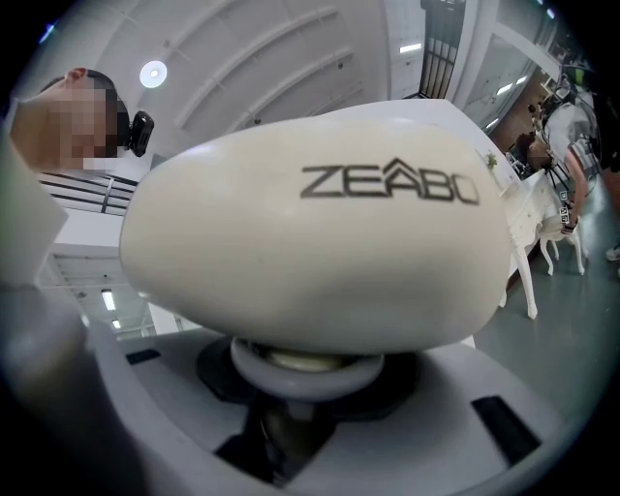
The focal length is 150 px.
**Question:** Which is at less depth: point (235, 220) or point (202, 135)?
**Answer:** Point (235, 220) sits closer.

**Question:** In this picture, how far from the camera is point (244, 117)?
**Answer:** 136.1 inches, roughly.

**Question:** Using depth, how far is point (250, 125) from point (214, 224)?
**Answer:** 212.8 inches or so.

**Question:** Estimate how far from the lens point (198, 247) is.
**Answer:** 1.8 inches or so.

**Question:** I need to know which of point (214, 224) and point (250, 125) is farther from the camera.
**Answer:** Probably point (250, 125).

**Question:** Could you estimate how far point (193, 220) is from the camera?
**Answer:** Looks like 1.8 inches.

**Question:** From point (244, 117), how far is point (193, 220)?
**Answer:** Close to 217.5 inches.

